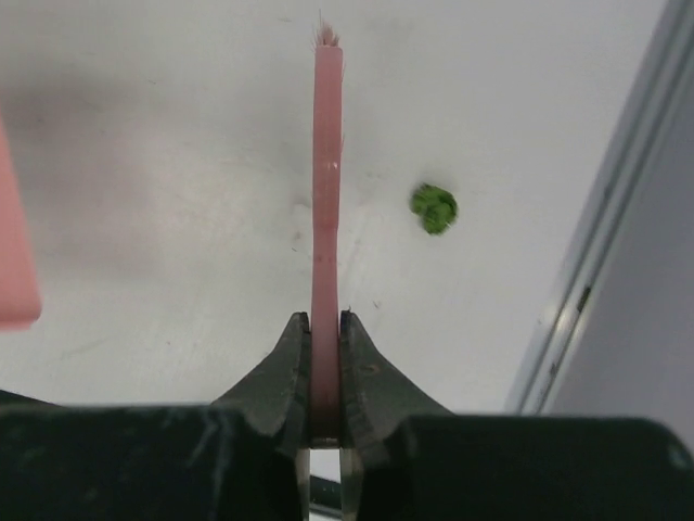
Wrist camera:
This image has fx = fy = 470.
Locate the green scrap with one point.

x=434, y=207

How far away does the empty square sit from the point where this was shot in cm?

No empty square in this image.

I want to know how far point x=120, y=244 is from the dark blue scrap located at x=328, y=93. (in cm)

Not found.

